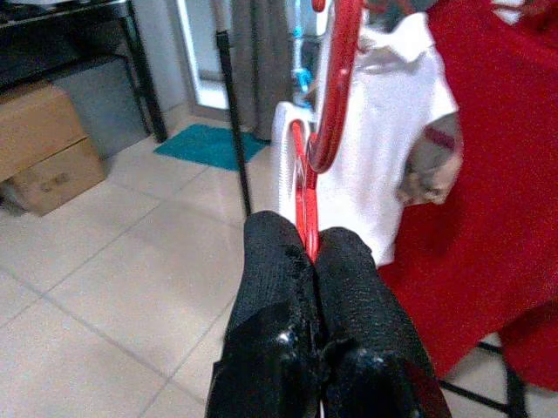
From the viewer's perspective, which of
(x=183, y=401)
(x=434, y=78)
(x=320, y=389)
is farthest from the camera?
(x=183, y=401)

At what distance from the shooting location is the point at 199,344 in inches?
37.42

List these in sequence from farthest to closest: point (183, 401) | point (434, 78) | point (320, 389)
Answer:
1. point (183, 401)
2. point (434, 78)
3. point (320, 389)

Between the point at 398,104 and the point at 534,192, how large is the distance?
0.614 feet

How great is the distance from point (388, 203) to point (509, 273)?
185 millimetres

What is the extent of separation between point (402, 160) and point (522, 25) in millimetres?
200

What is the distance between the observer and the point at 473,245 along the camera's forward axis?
1.667ft

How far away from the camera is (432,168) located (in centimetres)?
44.2

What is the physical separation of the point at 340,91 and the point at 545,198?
1.451 ft

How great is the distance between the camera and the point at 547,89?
1.221ft

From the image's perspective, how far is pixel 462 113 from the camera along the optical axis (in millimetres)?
452

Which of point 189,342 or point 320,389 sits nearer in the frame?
point 320,389

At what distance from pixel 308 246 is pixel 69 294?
1.256m

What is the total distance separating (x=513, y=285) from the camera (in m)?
0.480

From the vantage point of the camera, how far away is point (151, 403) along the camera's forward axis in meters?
0.841

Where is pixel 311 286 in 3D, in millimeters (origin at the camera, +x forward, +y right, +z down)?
(68, 6, 16)

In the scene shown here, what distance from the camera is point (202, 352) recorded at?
93.3cm

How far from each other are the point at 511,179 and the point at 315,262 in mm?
444

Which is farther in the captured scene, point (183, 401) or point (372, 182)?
point (183, 401)

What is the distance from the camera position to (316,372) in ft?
0.208

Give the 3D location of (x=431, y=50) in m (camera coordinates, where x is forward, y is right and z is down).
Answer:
(0.406, 0.176, -0.180)

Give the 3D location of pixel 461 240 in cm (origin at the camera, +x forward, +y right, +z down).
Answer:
(52.8, 27.4, 5.5)

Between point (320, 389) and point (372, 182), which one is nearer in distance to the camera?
point (320, 389)
